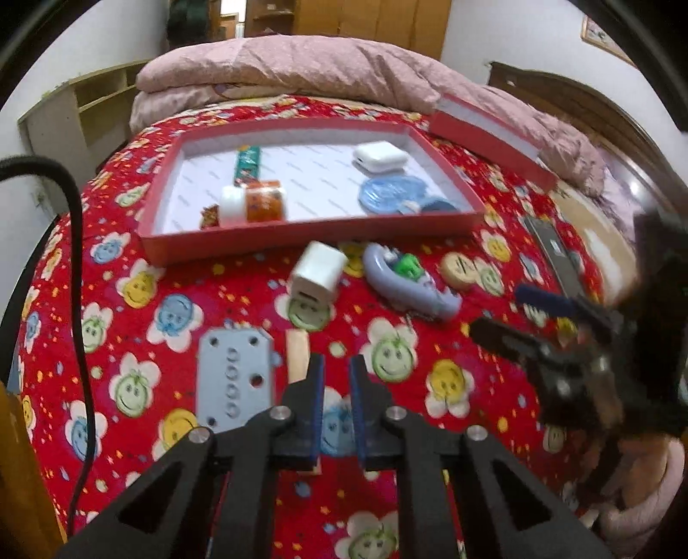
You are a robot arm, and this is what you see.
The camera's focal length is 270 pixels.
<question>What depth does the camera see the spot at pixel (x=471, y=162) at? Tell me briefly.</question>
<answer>12.4 inches, roughly.</answer>
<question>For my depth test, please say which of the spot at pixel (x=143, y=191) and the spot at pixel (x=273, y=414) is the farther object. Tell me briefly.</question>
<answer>The spot at pixel (x=143, y=191), by depth.</answer>
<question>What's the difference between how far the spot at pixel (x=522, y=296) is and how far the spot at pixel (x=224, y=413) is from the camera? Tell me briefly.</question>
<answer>Something like 2.6 inches.</answer>
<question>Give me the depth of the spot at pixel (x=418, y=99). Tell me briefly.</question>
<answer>22.4 inches.</answer>
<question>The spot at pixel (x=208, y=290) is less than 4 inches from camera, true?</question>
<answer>No.</answer>
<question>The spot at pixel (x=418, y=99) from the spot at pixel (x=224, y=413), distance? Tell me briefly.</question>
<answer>32.2 inches or so.</answer>
